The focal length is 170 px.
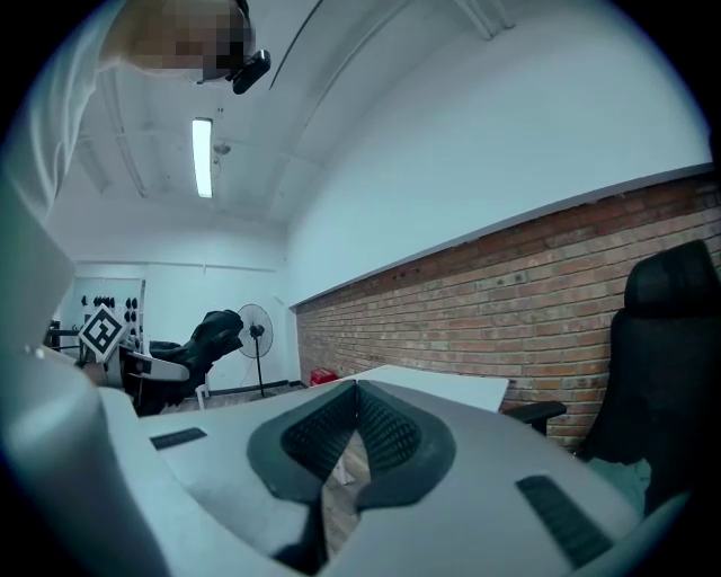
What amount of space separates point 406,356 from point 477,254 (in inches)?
28.91

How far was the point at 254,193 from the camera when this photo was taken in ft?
7.24

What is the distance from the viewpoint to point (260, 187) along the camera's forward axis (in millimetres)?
2133

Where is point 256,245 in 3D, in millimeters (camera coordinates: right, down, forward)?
(-1827, -800, 2676)

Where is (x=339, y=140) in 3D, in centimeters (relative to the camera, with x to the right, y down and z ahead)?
(-24.3, -177.3, 161.9)

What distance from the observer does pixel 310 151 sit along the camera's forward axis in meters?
1.72

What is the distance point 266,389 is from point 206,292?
5.810 feet

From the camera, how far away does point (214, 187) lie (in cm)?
186.8

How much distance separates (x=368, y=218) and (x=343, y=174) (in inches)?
30.90

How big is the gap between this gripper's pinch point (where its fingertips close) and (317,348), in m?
2.17

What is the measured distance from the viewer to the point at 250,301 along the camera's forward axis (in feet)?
8.08

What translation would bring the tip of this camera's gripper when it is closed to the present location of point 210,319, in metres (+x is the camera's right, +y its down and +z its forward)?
(-0.286, 0.003, 0.161)

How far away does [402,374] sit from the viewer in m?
0.92

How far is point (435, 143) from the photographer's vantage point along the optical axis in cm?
74.2

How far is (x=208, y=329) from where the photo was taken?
0.25 metres

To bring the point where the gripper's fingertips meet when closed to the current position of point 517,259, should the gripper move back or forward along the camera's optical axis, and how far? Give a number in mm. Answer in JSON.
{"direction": "forward", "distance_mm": 481}

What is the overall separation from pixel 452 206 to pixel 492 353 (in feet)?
2.34

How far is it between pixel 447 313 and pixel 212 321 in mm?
956

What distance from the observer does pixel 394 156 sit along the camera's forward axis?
0.99 metres

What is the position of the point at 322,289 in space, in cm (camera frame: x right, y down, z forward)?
(-38.4, -1.5, 171.8)

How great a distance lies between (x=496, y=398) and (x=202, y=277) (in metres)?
3.37

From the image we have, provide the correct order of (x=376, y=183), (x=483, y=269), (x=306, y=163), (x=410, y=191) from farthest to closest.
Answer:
(x=306, y=163), (x=376, y=183), (x=410, y=191), (x=483, y=269)

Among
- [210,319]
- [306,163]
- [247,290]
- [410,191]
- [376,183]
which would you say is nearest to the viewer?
[210,319]

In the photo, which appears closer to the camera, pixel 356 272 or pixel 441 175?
pixel 441 175

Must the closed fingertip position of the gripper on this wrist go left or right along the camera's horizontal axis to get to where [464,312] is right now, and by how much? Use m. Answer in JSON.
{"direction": "right", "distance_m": 0.534}

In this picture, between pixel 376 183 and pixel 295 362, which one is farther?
pixel 295 362

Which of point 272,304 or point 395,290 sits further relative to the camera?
point 272,304
